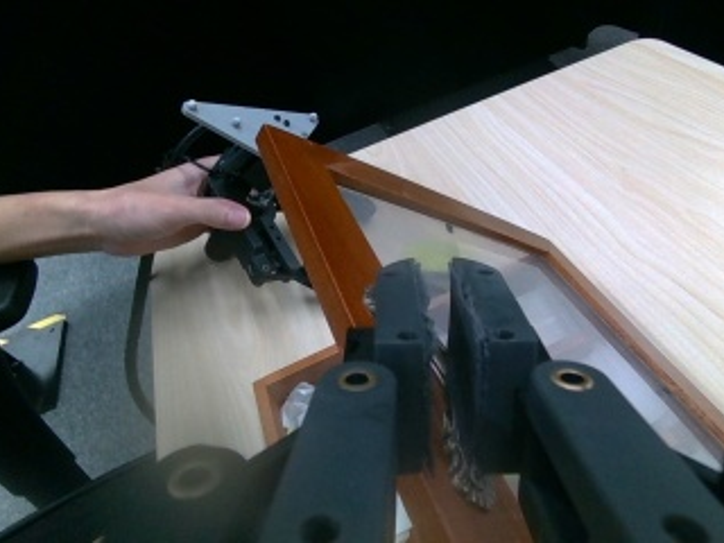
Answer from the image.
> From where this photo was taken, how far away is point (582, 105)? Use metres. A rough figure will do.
It's roughly 0.48m from the lens.
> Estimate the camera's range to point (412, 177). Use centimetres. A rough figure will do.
Close to 47cm.
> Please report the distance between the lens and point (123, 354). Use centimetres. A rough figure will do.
About 140cm from the camera.
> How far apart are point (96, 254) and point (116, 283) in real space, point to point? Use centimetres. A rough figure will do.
Close to 22cm.
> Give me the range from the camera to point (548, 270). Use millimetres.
I'd say 315mm.
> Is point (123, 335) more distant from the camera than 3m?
no
